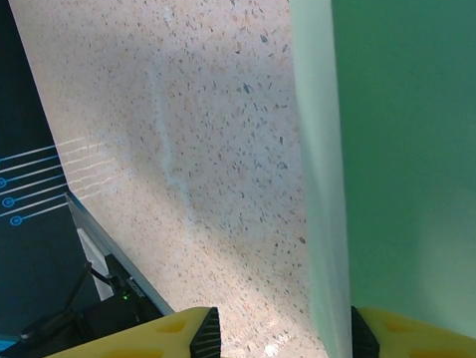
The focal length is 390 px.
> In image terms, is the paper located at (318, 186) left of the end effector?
No
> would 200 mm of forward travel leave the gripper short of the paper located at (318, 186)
No
